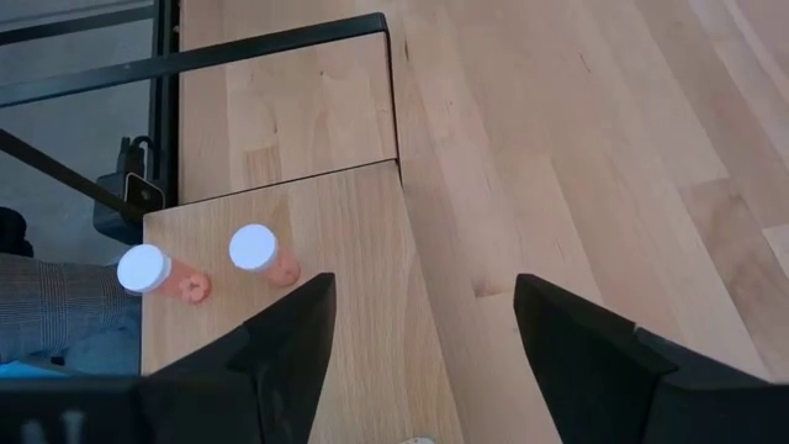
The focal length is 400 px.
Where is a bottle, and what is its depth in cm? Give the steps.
Pixel: (259, 257)
Edge pixels: (251, 272), (278, 245)
Span in the image = √((278 - 251)² + (272 - 245)²) = 38 px
Physical span ≈ 2.0 cm
Distance from the camera = focal length × physical span / span in the image = 400 × 2.0 / 38 = 21.1 cm
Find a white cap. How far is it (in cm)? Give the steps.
Pixel: (146, 264)
Edge pixels: (124, 287), (161, 251)
Span in the image = √((161 - 124)² + (287 - 251)²) = 52 px
Physical span ≈ 2.7 cm
Distance from the camera = focal length × physical span / span in the image = 400 × 2.7 / 52 = 20.8 cm
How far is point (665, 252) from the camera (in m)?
0.315
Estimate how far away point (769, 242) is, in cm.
31.2
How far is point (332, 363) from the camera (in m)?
0.258
